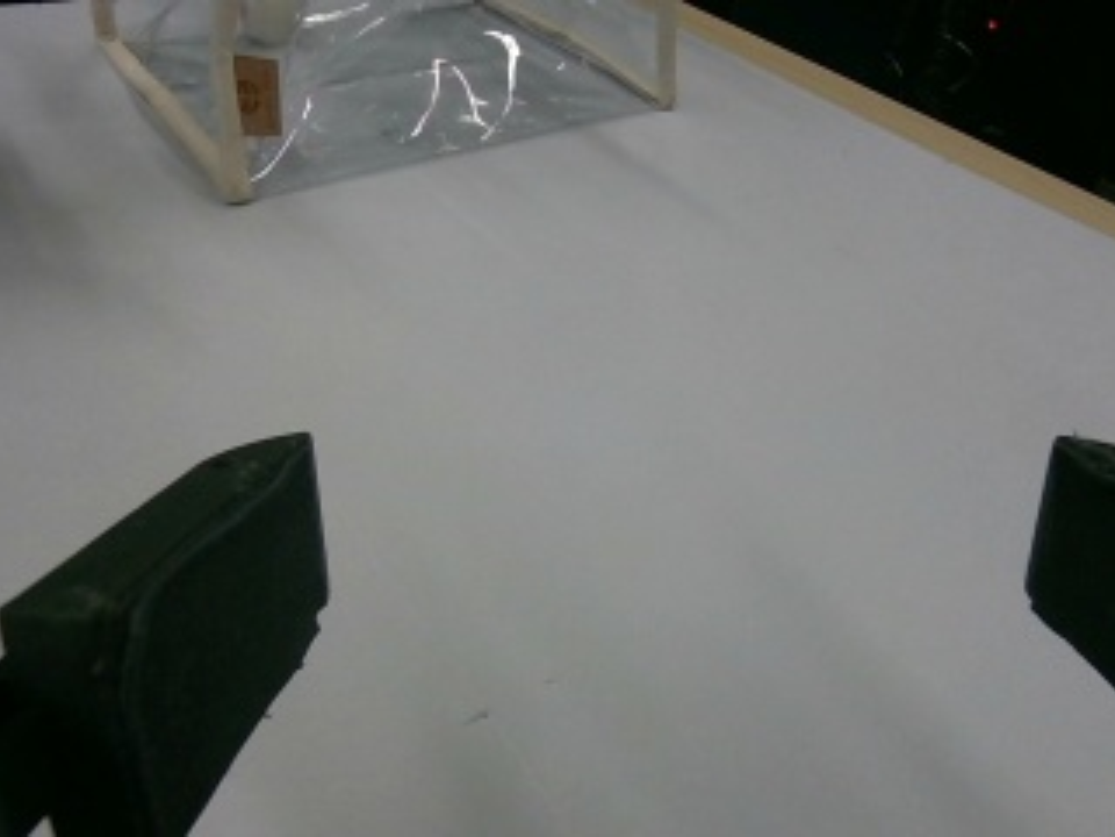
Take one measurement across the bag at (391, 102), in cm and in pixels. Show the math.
Actual size ≈ 27.9 cm
Endpoints: (137, 102), (674, 102)
Size in pixels = 674 - 137 = 537 px
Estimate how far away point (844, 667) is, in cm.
19.3
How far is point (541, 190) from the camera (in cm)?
35.5
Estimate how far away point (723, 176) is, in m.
0.38
